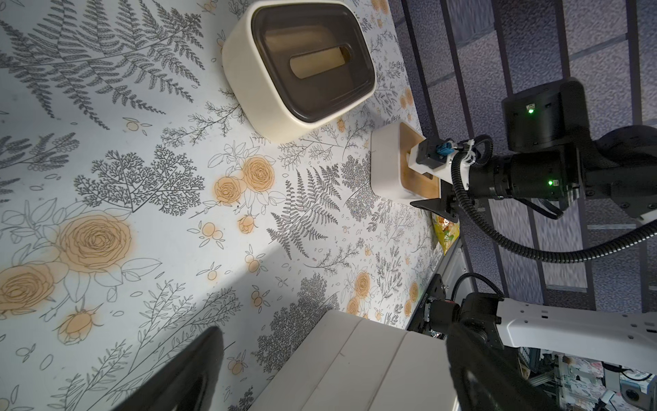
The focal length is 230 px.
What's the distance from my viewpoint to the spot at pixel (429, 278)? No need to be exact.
22in

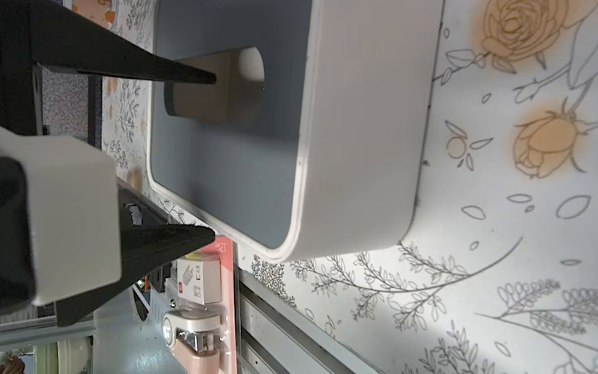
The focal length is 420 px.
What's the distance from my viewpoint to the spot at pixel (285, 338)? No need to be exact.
10in

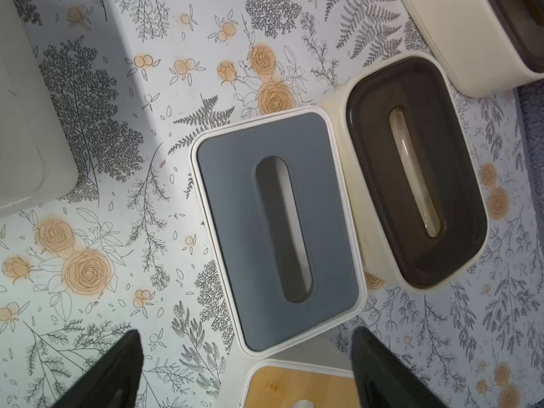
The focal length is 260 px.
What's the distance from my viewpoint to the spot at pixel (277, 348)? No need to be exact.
9in

